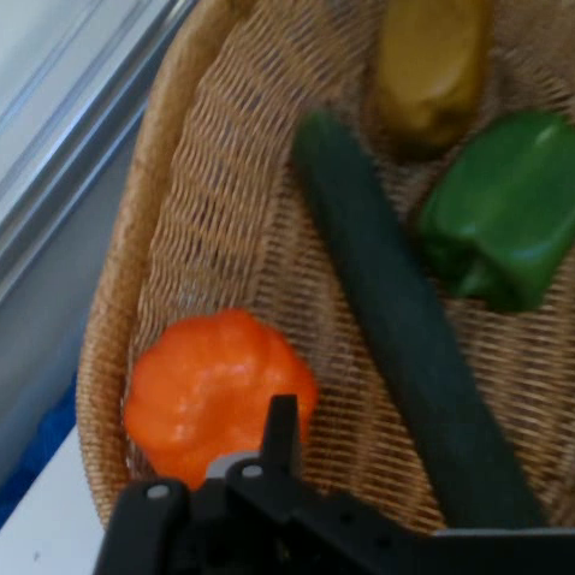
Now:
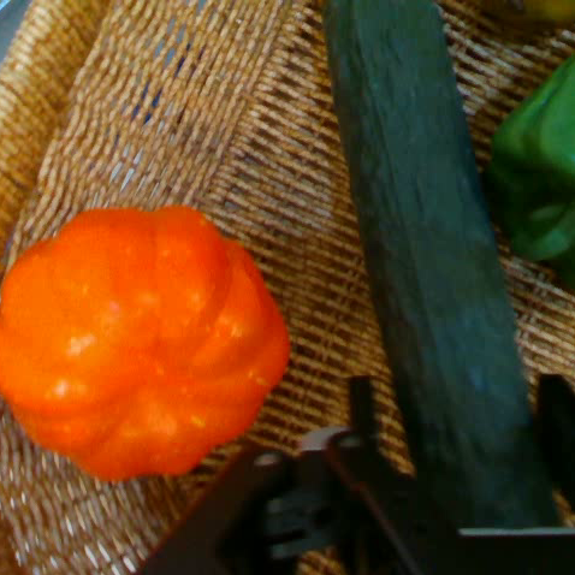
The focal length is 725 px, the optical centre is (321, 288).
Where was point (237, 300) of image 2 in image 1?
[276, 359]
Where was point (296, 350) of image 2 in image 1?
[323, 393]
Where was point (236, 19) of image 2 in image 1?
[240, 185]
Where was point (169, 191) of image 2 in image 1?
[217, 304]
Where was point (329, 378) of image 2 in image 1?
[349, 407]
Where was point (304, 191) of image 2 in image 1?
[307, 285]
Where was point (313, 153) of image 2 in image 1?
[307, 258]
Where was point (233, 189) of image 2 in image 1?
[259, 293]
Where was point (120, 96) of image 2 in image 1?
[177, 250]
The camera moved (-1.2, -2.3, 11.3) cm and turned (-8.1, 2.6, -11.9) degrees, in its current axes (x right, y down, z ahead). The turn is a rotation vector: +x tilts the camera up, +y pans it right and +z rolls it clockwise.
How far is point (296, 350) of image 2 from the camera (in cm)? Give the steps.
In image 1: (323, 393)
Lens distortion: small
Without the rotation = (323, 393) rotated by (8.1, -2.6, 11.9) degrees = (279, 285)
Shift in y = 285 - 350 = -65 px
Pixels from centre = 285 - 288 = -3 px
Depth = (focal length * move down - pixels from centre * move ahead) / shift = (725 * (-2.3) - (-3) * 11.3) / (-65) = (-1667.5 - (-33.9)) / (-65) = -1633.6 / (-65) = 25.1 cm
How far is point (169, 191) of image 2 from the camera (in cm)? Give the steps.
In image 1: (217, 304)
Lens distortion: small
Without the rotation = (217, 304) rotated by (8.1, -2.6, 11.9) degrees = (192, 176)
Shift in x = 192 - 169 = 23 px
Pixels from centre = 192 - 321 = -129 px
Depth = (focal length * move right - pixels from centre * move ahead) / shift = (725 * (-1.2) - (-129) * 11.3) / 23 = (-870 - (-1457.7)) / 23 = 587.7 / 23 = 25.6 cm
